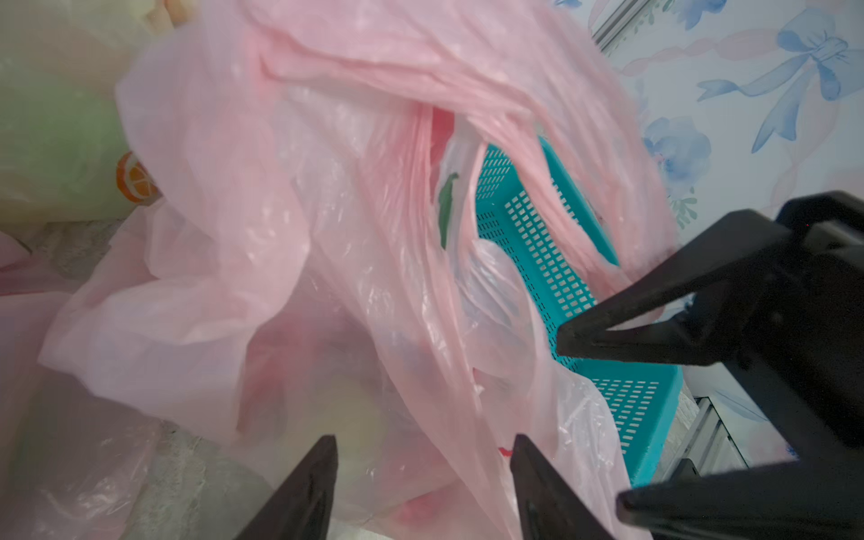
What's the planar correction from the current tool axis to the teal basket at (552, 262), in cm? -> right: 18.7 cm and down: 9.8 cm
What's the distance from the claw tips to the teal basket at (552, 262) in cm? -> 40.4 cm
